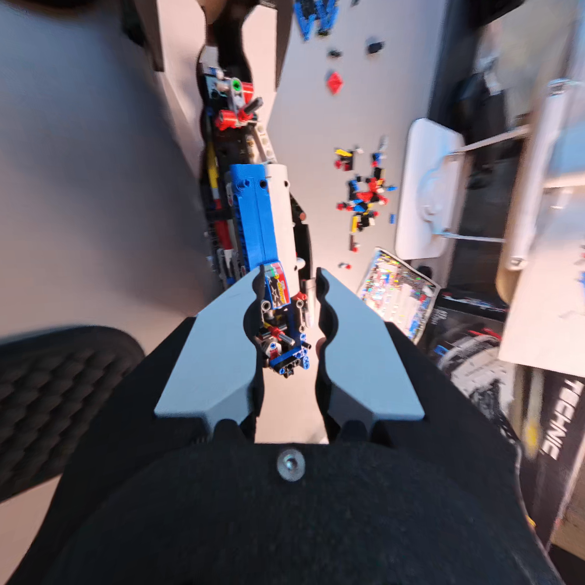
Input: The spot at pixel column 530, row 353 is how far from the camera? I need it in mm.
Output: It's 357 mm away.
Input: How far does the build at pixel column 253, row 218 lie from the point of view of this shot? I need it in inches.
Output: Roughly 6.4 in from the viewpoint.
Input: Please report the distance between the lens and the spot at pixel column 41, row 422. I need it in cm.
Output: The camera is 20.4 cm from the spot at pixel column 41, row 422.
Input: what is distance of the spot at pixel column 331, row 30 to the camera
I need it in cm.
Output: It's roughly 28.7 cm from the lens.
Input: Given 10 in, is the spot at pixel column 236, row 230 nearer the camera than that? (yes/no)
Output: yes
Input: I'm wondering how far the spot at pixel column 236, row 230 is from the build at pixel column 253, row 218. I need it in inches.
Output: I get 0.6 in.
